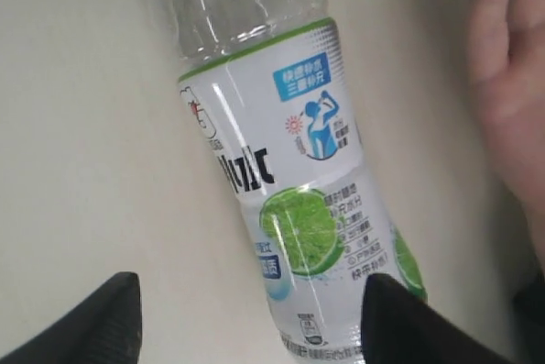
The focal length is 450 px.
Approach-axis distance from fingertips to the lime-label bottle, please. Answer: To be level with the lime-label bottle, the gripper must still advance 5.9 centimeters.
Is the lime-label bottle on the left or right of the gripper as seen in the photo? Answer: In the photo, the lime-label bottle is found to the right of the gripper.
